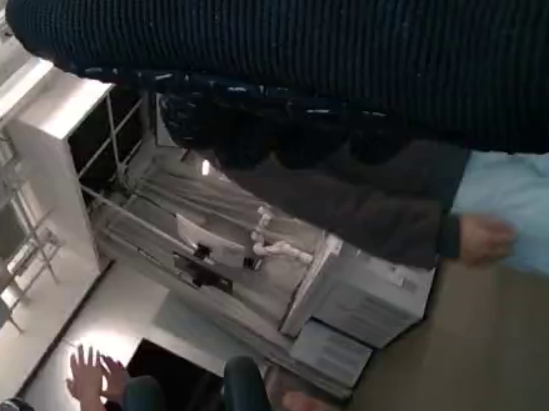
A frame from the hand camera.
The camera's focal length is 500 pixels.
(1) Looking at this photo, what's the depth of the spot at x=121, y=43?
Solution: The spot at x=121, y=43 lies at roughly 9.7 cm from the camera.
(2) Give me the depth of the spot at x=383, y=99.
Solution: The spot at x=383, y=99 is at a depth of 9.0 cm.
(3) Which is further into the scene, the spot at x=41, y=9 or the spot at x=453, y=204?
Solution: Comparing the spot at x=41, y=9 with the spot at x=453, y=204, the object at greater depth is the spot at x=453, y=204.
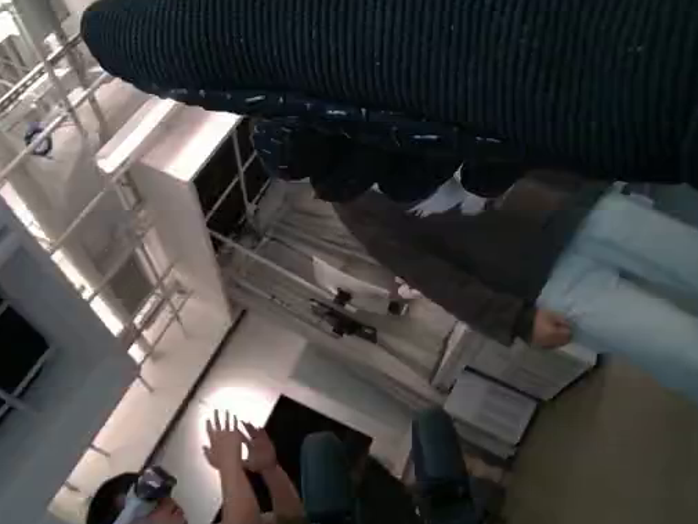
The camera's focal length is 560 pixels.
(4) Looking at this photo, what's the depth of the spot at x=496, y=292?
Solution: The spot at x=496, y=292 lies at roughly 106.6 cm from the camera.
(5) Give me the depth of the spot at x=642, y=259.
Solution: The spot at x=642, y=259 is at a depth of 103.3 cm.
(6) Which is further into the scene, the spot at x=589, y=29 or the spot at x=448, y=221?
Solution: Comparing the spot at x=589, y=29 with the spot at x=448, y=221, the object at greater depth is the spot at x=448, y=221.
